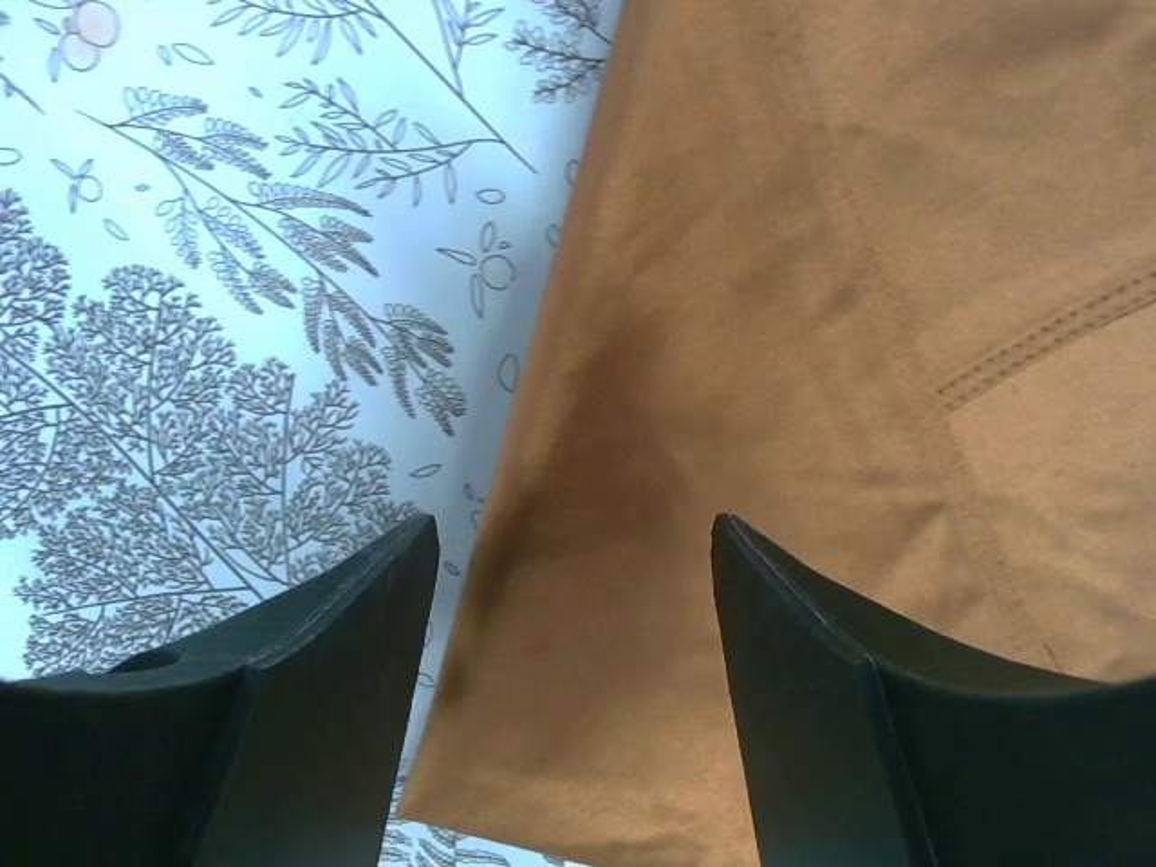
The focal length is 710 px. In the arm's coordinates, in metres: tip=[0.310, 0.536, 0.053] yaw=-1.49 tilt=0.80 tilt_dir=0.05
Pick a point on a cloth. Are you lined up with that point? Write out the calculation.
Cloth: pixel (849, 316)
Going straight down, the gripper lands at: (571, 522)
Error right in the image ≈ 0.066 m
Error up in the image ≈ 0.047 m
Image right, in the arm's axes = (cos(yaw), sin(yaw)) = (cos(-1.49), sin(-1.49)) = (0.081, -0.997)
Image up, in the arm's axes = (-sin(yaw), cos(yaw)) = (0.997, 0.081)
Move = error right × image right + error up × image up = 0.066 × (0.081, -0.997) + 0.047 × (0.997, 0.081) = (0.052, -0.062) m
Target = tip + move = (0.310, 0.536) + (0.052, -0.062) = (0.362, 0.474) m
Length of the move = √(0.052² + (-0.062)²) = 0.081 m
Lined up (within 0.02 m)? 0.081 ≥ 0.02, so no
